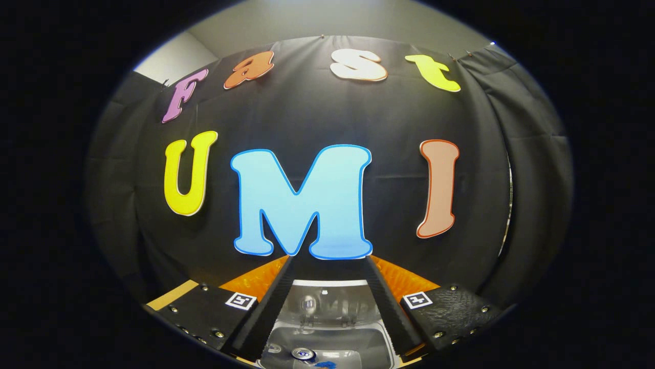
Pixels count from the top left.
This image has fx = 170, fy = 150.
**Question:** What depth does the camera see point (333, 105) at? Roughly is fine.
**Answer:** 36 centimeters.

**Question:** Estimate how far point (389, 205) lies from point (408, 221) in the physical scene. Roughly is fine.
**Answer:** 7 centimeters.

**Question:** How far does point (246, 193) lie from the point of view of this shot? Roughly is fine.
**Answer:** 35 centimeters.

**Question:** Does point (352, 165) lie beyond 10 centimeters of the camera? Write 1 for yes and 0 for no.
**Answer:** 1

